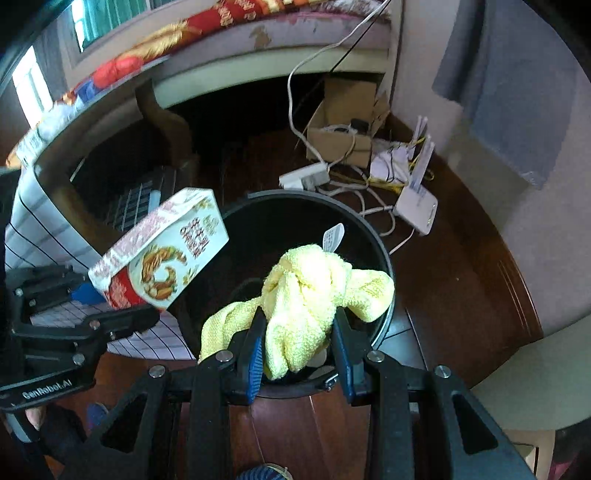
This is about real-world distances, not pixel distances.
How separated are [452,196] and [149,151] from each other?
98.0 centimetres

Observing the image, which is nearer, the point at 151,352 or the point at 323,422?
the point at 323,422

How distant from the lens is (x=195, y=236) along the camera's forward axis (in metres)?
0.153

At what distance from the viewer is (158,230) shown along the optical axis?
127mm

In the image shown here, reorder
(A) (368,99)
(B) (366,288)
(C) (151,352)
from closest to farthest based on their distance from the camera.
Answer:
(B) (366,288)
(C) (151,352)
(A) (368,99)

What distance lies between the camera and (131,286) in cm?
11.3

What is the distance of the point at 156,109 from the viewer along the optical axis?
1.391ft

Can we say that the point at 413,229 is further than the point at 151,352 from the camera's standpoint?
Yes

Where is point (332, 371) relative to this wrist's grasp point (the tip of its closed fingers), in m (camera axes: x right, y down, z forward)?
(0.030, 0.067, 0.051)

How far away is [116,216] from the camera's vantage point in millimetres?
523

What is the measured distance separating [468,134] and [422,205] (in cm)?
26.6

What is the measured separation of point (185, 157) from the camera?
59.8 centimetres

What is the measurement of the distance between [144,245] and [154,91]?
0.683 metres

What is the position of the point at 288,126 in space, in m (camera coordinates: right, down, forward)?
(-0.038, -0.521, 0.823)

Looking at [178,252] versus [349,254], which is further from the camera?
[349,254]

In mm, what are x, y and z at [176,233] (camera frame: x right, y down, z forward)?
(-82, -14, 137)

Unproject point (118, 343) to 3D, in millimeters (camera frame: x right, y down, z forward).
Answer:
(-432, 216, 387)

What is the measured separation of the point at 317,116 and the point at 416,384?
85.0 centimetres

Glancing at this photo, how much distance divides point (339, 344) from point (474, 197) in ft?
2.182

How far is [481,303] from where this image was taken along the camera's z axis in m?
0.415

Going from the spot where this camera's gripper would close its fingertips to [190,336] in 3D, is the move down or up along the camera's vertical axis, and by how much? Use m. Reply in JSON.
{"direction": "down", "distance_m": 0.048}

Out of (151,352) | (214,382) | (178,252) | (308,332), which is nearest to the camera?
(214,382)

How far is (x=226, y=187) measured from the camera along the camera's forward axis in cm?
66.4

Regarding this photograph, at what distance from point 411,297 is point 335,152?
1.510 ft

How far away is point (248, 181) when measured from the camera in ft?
2.195

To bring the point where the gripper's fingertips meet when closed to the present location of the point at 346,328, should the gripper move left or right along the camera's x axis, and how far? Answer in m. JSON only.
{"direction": "right", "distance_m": 0.021}

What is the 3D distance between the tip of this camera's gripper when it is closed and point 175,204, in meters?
0.119
